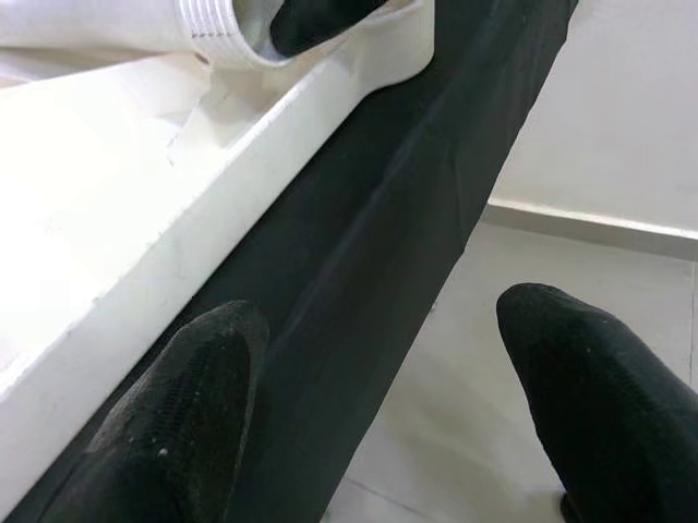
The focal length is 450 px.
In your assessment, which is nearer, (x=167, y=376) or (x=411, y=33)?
(x=167, y=376)

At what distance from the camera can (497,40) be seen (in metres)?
0.264

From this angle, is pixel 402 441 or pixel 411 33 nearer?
pixel 411 33

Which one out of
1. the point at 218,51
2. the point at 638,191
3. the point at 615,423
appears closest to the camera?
the point at 615,423

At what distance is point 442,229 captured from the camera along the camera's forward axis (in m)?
0.255

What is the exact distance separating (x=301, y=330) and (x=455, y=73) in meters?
0.167

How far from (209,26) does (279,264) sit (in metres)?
0.093

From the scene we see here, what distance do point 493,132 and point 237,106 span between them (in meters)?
0.158

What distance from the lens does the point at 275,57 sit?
0.621ft

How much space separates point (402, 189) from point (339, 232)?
41 mm

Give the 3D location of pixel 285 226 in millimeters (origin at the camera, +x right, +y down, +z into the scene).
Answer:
(-30, -15, 200)

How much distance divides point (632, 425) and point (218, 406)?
0.060 meters

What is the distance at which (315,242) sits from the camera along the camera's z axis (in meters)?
0.193

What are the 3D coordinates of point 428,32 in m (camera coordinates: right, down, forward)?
(0.040, -0.120, 0.233)

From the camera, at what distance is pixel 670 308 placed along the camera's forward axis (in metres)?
0.858

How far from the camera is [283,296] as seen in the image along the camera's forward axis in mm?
178

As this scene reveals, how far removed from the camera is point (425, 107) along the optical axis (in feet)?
0.758

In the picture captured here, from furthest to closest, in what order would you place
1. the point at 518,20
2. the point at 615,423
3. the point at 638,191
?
the point at 638,191
the point at 518,20
the point at 615,423

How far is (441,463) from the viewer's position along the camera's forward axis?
0.823 m

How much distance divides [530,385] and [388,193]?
0.134 metres

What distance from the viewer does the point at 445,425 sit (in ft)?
2.776

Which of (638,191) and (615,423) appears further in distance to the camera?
(638,191)

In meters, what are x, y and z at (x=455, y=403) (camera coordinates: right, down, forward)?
(0.200, 0.278, 0.858)
